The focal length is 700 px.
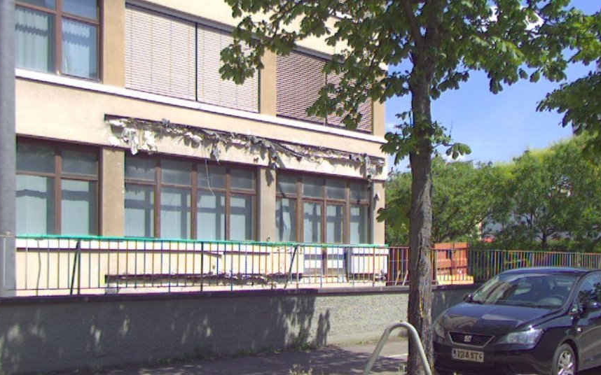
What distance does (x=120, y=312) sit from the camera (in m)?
9.17

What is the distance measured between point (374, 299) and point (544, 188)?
2614cm

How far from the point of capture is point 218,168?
2267cm

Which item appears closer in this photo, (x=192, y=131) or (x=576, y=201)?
(x=192, y=131)

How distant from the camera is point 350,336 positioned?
12360 mm

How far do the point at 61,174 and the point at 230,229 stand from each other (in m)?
6.24

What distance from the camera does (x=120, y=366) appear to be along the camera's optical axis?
29.5 feet

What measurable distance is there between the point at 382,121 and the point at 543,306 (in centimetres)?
1975

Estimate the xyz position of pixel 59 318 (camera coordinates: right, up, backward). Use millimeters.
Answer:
(-3073, -1600, -8542)

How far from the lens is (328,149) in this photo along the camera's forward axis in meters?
25.5

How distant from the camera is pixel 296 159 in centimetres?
2431

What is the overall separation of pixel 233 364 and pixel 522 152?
36914 mm

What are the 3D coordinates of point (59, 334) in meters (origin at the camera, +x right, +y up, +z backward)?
(-3.06, -1.79, -8.50)

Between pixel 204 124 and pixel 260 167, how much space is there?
262cm

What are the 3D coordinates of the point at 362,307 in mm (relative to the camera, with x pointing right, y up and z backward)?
(1117, -2108, -12642)

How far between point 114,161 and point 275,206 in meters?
6.28

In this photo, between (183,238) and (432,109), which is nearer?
(432,109)

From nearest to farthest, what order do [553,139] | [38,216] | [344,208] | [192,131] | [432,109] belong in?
[432,109]
[38,216]
[192,131]
[344,208]
[553,139]

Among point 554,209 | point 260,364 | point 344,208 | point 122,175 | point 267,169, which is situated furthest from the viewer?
point 554,209

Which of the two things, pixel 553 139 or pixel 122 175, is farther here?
pixel 553 139

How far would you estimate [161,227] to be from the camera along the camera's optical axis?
68.8 feet

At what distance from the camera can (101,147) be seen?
19.2m

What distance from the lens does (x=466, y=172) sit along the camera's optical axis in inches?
1692
